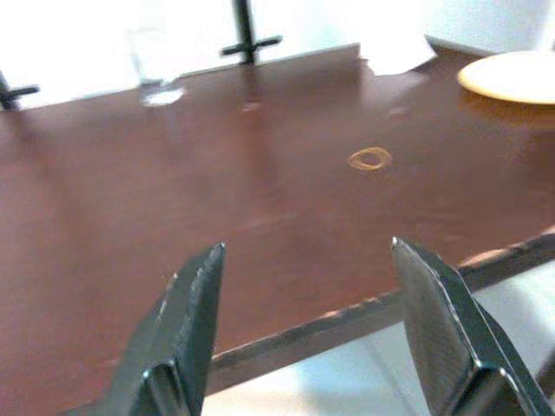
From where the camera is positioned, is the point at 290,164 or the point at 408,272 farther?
the point at 290,164

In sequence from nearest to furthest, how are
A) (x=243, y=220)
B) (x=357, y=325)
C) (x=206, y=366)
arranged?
(x=206, y=366), (x=357, y=325), (x=243, y=220)

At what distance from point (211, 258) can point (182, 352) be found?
0.031m

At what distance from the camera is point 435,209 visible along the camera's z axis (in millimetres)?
300

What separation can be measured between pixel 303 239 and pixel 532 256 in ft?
0.553

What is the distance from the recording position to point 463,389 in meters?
0.067

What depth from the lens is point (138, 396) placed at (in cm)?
6.2

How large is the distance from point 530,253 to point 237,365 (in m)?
0.222

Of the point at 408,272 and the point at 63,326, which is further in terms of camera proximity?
the point at 63,326

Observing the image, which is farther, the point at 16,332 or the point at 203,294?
the point at 16,332

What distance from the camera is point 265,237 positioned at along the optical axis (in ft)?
0.954

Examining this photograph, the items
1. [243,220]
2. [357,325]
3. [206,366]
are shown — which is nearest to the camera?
[206,366]

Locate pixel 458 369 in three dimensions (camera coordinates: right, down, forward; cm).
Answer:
(3.5, 3.2, 6.9)

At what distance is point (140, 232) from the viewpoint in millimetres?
317

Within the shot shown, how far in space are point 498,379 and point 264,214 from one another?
26.1cm

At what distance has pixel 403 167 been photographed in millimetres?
361

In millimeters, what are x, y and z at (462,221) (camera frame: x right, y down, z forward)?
(148, 12, 284)

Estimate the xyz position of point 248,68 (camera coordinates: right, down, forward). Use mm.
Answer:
(-72, -319, 814)

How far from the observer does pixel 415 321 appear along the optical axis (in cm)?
9.2

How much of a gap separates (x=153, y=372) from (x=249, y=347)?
0.156 metres

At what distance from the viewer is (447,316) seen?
0.074m

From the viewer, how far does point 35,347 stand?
0.747ft

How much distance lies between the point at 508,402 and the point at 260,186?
1.008 ft
